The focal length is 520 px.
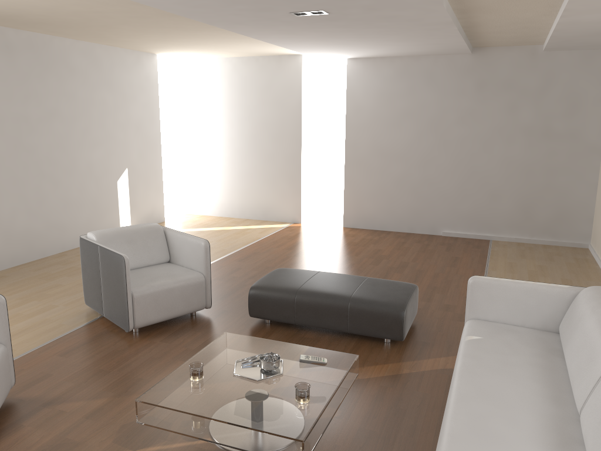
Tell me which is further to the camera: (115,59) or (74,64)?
(115,59)

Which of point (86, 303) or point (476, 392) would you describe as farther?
point (86, 303)

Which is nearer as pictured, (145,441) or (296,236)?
(145,441)

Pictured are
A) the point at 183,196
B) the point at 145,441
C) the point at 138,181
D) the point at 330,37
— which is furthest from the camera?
the point at 183,196

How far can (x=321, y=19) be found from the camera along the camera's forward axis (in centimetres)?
456

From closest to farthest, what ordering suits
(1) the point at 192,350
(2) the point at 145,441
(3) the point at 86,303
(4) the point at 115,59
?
(2) the point at 145,441 < (1) the point at 192,350 < (3) the point at 86,303 < (4) the point at 115,59

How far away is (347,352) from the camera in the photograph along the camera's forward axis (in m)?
3.80

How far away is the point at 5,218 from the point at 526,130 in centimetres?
645

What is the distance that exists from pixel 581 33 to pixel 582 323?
371cm

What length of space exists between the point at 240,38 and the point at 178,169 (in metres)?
3.33

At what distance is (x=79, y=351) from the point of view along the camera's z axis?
3780 millimetres

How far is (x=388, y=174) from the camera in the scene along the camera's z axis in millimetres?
7676

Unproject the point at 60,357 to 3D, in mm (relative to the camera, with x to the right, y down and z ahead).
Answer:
(-1694, 935, 3678)

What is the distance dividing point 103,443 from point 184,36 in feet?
15.6

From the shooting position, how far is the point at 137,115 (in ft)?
25.0

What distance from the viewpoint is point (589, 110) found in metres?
6.58

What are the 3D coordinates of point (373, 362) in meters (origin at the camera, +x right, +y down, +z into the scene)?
(0.51, 0.96, 3.65)

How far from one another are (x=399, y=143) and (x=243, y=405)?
5.67 metres

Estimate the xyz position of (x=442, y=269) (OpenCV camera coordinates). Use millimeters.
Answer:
(1608, 494, 5881)

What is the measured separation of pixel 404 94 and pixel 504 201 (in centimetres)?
203

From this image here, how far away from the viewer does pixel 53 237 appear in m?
6.36

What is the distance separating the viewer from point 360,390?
3.27 m

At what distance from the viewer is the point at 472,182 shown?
726 centimetres
